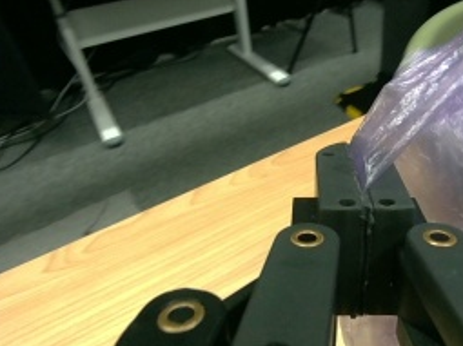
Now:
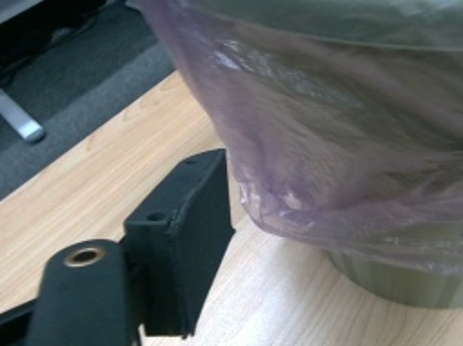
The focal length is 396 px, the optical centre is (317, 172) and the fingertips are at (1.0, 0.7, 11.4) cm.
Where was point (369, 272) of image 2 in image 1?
out of view
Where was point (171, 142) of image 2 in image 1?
[271, 222]
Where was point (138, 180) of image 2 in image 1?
[235, 252]
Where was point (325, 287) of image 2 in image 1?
out of view
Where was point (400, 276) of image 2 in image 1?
out of view
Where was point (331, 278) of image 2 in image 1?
out of view
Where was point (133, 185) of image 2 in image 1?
[229, 256]
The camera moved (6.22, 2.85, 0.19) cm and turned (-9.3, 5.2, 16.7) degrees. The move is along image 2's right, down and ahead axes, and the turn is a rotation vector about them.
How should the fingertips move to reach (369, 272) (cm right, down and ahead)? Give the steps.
Same point in image 1: out of view, so can't triangulate
Depth by eye: about 22.3 cm
Right of the camera = (x - centre x) * depth / focal length = (369 - 317) * 22.3 / 396 = 2.9 cm
Down from the camera = (y - centre y) * depth / focal length = (272 - 172) * 22.3 / 396 = 5.6 cm
Offset = (right, down, depth) - fingertips = (2.9, 5.6, 22.3) - (1.0, 0.7, 11.4) = (1.9, 4.9, 10.9) cm
Between the fingers? no
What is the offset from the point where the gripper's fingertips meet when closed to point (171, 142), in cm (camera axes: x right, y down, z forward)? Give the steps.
Same point in image 1: (271, 222)
Lens distortion: small
Corrected for the turn = (271, 222) rotated by (9.3, -5.2, -16.7) degrees = (242, 175)
Shift in x = 242 - 171 = 71 px
Pixels from centre = 242 - 317 = -75 px
Depth = (focal length * move right - pixels from centre * move ahead) / shift = (396 * 6.22 - (-75) * 0.19) / 71 = (2463.12 - (-14.25)) / 71 = 2477.37 / 71 = 34.9 cm
Right of the camera = (x - centre x) * depth / focal length = (171 - 317) * 34.9 / 396 = -12.9 cm
Down from the camera = (y - centre y) * depth / focal length = (142 - 172) * 34.9 / 396 = -2.6 cm
Offset = (right, down, depth) - fingertips = (-12.9, -2.6, 34.9) - (1.0, 0.7, 11.4) = (-13.9, -3.3, 23.5) cm
Between the fingers? no
